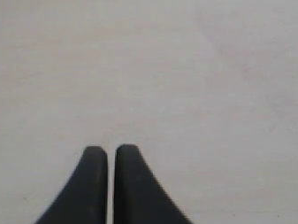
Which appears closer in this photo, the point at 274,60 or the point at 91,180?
the point at 91,180

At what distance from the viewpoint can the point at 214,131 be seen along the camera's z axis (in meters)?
0.341

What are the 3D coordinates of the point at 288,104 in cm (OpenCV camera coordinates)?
(11.0, -0.7, 35.9)

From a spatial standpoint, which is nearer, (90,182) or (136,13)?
(90,182)

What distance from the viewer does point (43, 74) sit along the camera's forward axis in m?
0.404

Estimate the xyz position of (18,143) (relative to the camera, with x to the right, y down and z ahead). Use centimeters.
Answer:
(-10.2, 2.5, 34.0)

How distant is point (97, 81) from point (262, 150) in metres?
0.151

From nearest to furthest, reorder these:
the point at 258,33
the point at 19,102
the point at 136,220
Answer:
the point at 136,220
the point at 19,102
the point at 258,33

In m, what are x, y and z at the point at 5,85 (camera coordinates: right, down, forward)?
(-0.132, -0.024, 0.395)

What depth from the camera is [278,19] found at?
1.481 feet

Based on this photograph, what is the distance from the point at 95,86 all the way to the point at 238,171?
144 mm

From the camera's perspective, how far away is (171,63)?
15.96 inches

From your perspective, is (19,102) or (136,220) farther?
(19,102)

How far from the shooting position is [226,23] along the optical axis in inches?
17.75

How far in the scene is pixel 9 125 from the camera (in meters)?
0.355

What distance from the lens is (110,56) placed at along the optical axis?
16.48 inches

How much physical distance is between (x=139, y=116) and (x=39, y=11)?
0.215 metres

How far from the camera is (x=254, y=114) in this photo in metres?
0.352

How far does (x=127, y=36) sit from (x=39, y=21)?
108mm

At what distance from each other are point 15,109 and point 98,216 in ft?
1.000

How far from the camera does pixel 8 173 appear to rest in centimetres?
31.9

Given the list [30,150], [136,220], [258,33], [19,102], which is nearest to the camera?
[136,220]

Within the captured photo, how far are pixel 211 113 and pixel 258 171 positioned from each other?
0.063m
